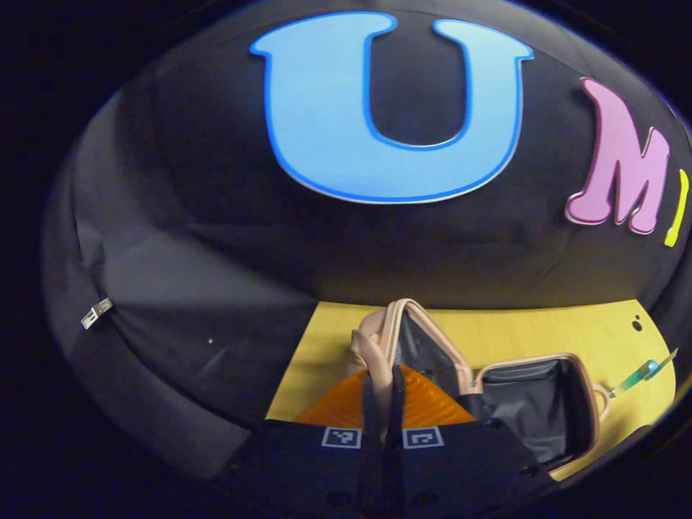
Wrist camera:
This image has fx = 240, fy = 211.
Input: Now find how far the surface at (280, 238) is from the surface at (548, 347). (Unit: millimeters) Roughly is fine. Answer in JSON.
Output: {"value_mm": 625}
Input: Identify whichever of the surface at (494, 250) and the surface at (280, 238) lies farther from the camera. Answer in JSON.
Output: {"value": "surface at (280, 238)"}
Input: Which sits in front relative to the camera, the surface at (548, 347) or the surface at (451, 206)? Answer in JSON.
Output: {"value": "surface at (451, 206)"}
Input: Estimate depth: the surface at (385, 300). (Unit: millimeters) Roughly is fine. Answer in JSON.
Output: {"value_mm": 510}
